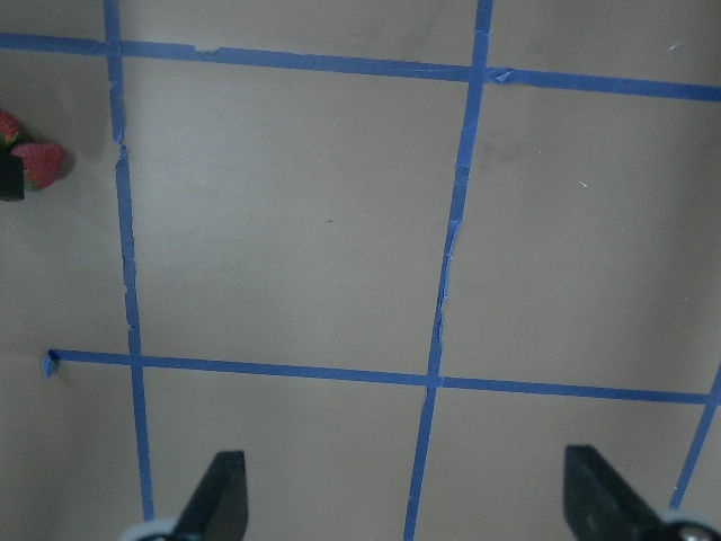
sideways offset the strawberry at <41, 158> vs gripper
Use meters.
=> Roughly 0.232 m left.
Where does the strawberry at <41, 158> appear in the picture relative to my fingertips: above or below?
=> The strawberry at <41, 158> appears above the fingertips in the picture.
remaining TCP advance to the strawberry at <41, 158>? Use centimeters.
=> Looks like 20.3 cm.
